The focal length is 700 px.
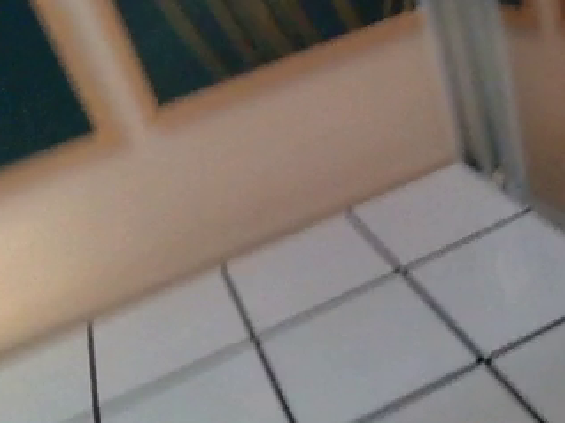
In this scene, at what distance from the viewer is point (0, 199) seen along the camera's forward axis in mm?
489

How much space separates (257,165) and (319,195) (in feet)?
0.18

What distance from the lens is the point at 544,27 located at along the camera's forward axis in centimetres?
44.7

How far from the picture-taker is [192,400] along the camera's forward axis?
39.4 centimetres

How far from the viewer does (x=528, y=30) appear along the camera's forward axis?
1.530 feet

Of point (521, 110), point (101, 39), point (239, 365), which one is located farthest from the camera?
point (521, 110)

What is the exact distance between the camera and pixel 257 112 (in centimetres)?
51.5

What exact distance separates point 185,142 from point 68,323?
15.3cm

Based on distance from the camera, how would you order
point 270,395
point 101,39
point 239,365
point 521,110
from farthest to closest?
point 521,110, point 101,39, point 239,365, point 270,395

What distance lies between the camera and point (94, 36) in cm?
47.0

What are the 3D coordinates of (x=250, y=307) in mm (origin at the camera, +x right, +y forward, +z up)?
(-20, 453, -61)

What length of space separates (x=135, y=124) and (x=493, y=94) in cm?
26.4

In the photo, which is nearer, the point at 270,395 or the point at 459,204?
the point at 270,395

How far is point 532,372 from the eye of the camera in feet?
1.08

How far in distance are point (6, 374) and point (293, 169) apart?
24.4cm

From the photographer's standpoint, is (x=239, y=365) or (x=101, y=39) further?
(x=101, y=39)

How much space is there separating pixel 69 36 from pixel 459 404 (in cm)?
33.3

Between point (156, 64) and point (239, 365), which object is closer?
point (239, 365)

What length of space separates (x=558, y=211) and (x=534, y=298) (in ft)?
0.51

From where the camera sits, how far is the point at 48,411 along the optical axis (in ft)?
1.41

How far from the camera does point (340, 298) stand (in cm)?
43.2

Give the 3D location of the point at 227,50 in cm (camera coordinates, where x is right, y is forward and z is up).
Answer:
(-3.8, 49.6, 11.3)

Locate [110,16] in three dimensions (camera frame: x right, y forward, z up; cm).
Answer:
(-11.1, 46.8, 12.7)
